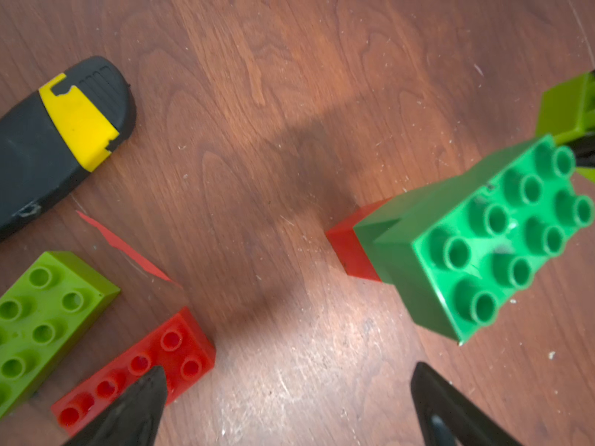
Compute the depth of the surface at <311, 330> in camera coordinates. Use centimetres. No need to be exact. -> 16 centimetres
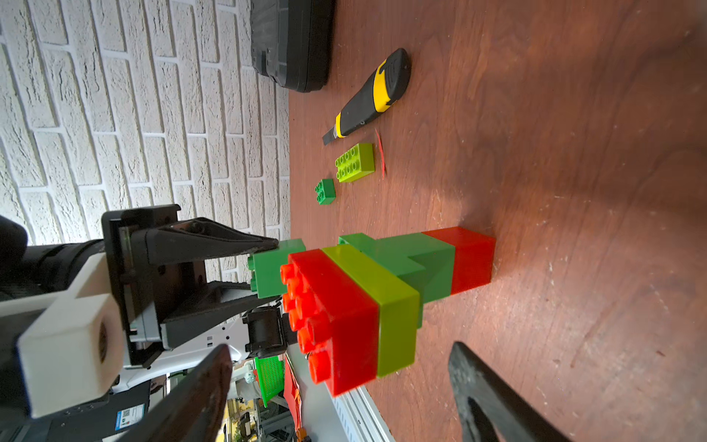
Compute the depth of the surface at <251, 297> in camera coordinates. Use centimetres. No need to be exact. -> 20 centimetres
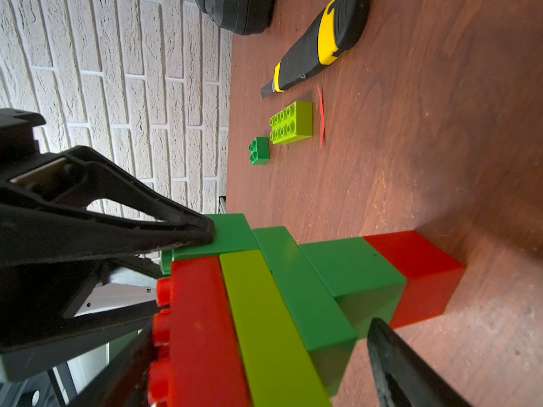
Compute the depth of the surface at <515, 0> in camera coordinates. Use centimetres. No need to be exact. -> 9 centimetres
